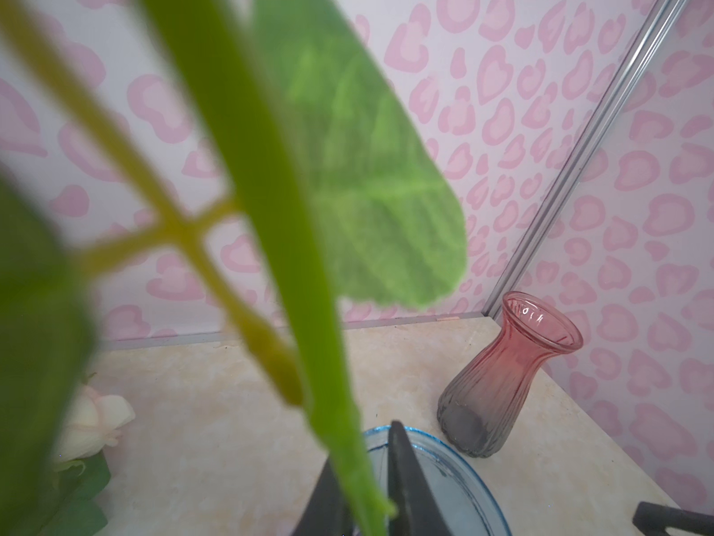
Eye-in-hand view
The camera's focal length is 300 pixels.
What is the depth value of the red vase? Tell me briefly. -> In camera coordinates, the red vase has a depth of 403 millimeters.
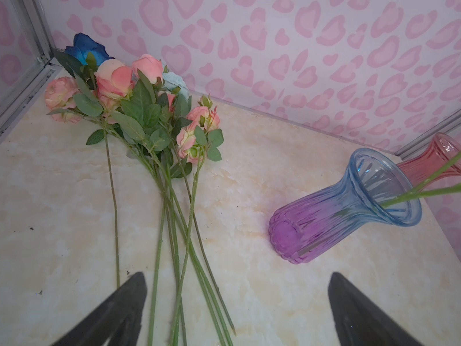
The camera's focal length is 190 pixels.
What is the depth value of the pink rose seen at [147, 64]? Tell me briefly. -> In camera coordinates, the pink rose seen at [147, 64] has a depth of 356 millimeters.
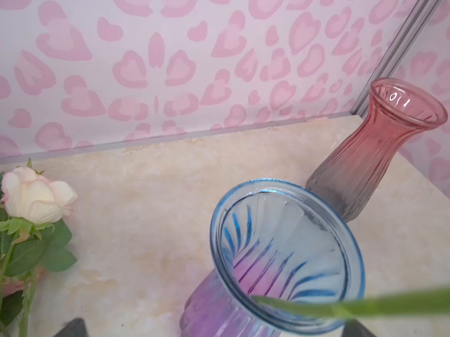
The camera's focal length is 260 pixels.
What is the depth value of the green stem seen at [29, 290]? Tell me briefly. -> In camera coordinates, the green stem seen at [29, 290] has a depth of 299 millimeters.
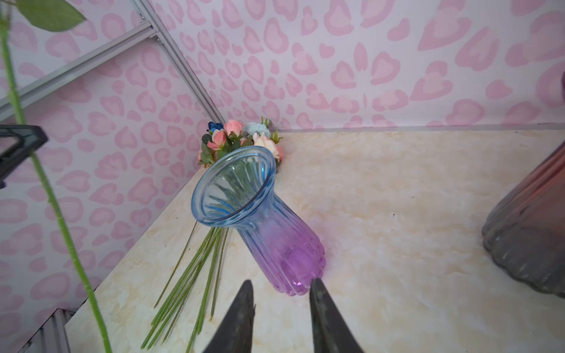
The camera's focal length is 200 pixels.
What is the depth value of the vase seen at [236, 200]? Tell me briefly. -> In camera coordinates, the vase seen at [236, 200] has a depth of 249 millimeters.
